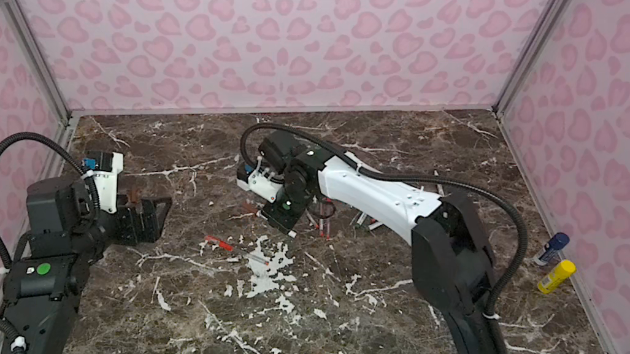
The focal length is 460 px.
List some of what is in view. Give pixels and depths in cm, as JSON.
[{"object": "red pen lying alone", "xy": [210, 238], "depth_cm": 98.7}]
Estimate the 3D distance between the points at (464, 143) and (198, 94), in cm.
69.9
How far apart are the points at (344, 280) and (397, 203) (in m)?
0.385
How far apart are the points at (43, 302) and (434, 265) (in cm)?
45.0
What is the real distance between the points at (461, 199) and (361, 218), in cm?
44.8
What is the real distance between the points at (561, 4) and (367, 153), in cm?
52.5
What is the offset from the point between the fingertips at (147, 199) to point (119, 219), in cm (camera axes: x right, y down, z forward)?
-1.7, 1.9, -10.0
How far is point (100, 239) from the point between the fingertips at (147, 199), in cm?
14.4
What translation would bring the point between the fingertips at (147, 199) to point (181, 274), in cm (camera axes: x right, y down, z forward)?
3.1, 17.2, 16.0
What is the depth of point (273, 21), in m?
1.067
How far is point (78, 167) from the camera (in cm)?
65.4
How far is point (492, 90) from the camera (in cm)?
122.8
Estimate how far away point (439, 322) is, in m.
0.875
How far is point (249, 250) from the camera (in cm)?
97.0
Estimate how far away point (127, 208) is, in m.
0.669
